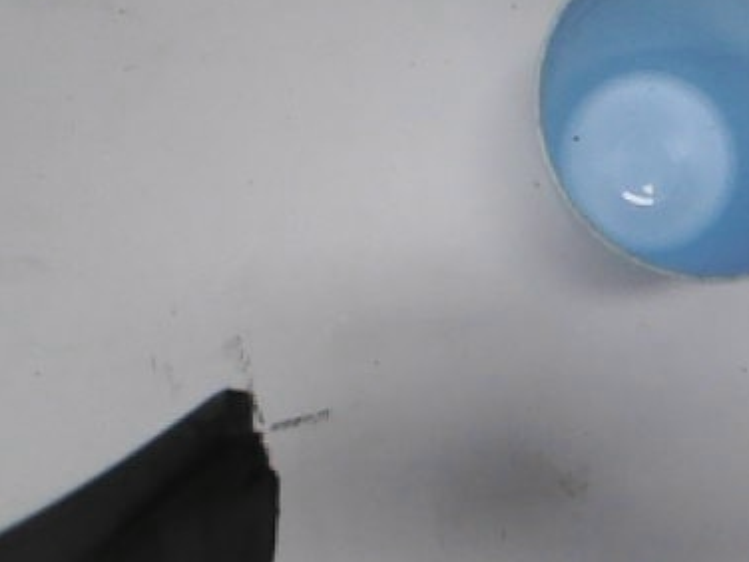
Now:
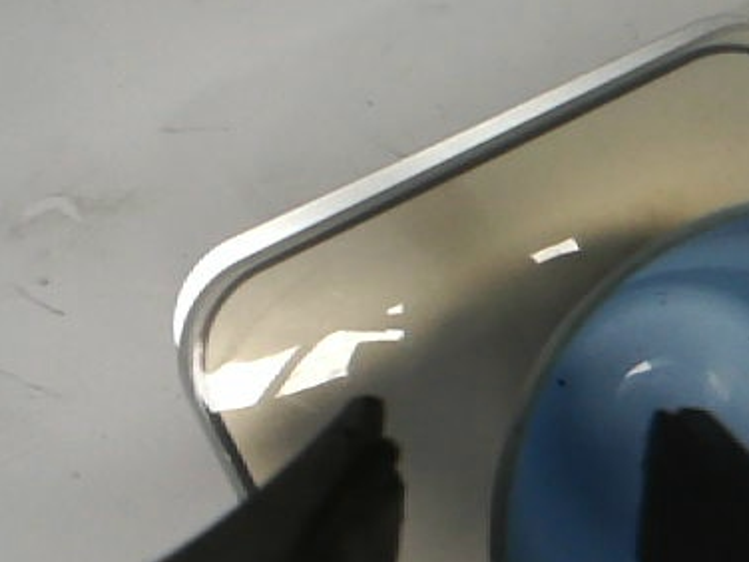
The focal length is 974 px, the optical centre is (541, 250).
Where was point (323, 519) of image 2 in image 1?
on the gripper
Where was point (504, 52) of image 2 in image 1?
out of view
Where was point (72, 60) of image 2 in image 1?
out of view
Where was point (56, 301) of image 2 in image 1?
out of view
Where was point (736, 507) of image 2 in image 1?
on the gripper
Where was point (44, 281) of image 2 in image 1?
out of view
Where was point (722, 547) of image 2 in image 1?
on the gripper
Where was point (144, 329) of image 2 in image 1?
out of view
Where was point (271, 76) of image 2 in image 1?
out of view
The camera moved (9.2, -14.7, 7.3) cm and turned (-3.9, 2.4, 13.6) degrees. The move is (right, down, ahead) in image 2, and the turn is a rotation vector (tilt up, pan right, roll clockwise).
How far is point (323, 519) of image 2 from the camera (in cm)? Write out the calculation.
In image 1: it moves with the camera, so can't triangulate
Depth ≈ 9.4 cm
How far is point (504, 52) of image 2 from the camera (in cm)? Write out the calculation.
In image 1: out of view, so can't triangulate
Depth ≈ 22.5 cm
